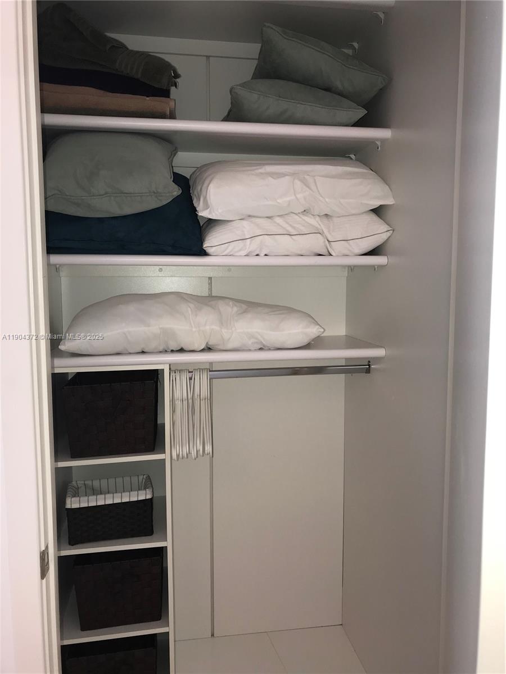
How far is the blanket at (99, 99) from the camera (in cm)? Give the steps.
Edges: (40, 98), (174, 106)
Actual size: about 42.8 cm
Apparent size = sqrt((174 - 40)^2 + (106 - 98)^2) = 134 px
Focal length: about 550 px
Depth = focal length * actual size / apparent size = 550 * 42.8 / 134 = 175.7 cm
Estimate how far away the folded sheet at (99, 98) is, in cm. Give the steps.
Edges: (40, 98), (175, 106)
Actual size: about 43.0 cm
Apparent size = sqrt((175 - 40)^2 + (106 - 98)^2) = 135 px
Depth = focal length * actual size / apparent size = 550 * 43.0 / 135 = 175.2 cm
